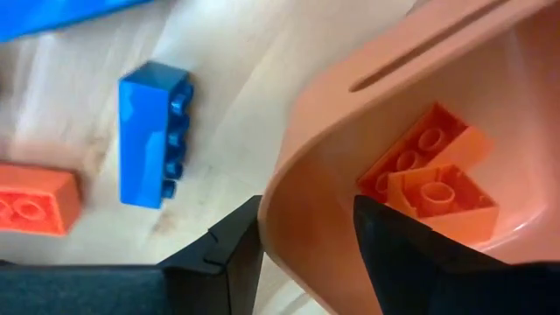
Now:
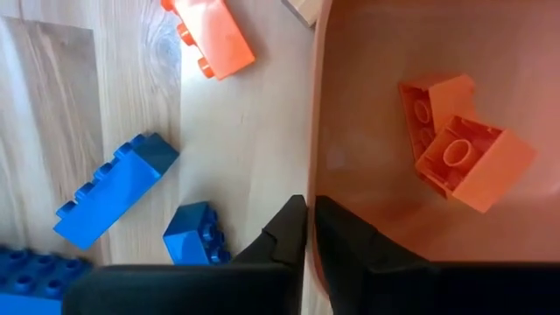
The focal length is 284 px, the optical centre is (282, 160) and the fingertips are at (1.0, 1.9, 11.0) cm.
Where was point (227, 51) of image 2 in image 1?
out of view
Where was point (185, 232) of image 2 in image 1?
[149, 86]
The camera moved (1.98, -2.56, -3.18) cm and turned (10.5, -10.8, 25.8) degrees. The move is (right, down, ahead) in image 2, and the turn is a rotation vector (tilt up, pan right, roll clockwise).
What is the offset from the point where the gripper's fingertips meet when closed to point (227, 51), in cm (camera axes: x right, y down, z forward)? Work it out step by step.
Match in image 1: out of view, so can't triangulate
Depth by eye ≈ 12.4 cm
Right of the camera = (x - centre x) × depth / focal length = (227 - 282) × 12.4 / 284 = -2.4 cm
Down from the camera = (y - centre y) × depth / focal length = (51 - 160) × 12.4 / 284 = -4.8 cm
From the fingertips = (right, down, depth) - fingertips = (-2.4, -4.8, 12.4) - (1.0, 1.9, 11.0) = (-3.4, -6.7, 1.4) cm
If I closed now, would that point be between the fingertips? no
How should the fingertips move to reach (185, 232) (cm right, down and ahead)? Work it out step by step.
Match in image 1: (149, 86)
Lens distortion: small
With the camera's turn undone = (149, 86) rotated by (-10.5, 10.8, -25.8) degrees = (203, 189)
Parallax in y = 189 - 232 = -43 px
Pixels from centre = 189 - 160 = 29 px
Depth = (focal length × move down - pixels from centre × move ahead) / parallax = (284 × (-2.56) - 29 × (-3.18)) / (-43) = (-727.04 - (-92.22)) / (-43) = -634.82 / (-43) = 14.8 cm
Right of the camera = (x - centre x) × depth / focal length = (185 - 282) × 14.8 / 284 = -5.1 cm
Down from the camera = (y - centre y) × depth / focal length = (232 - 160) × 14.8 / 284 = 3.8 cm
From the fingertips = (right, down, depth) - fingertips = (-5.1, 3.8, 14.8) - (1.0, 1.9, 11.0) = (-6.1, 1.9, 3.8) cm
If I closed now, would that point be between the fingertips? no
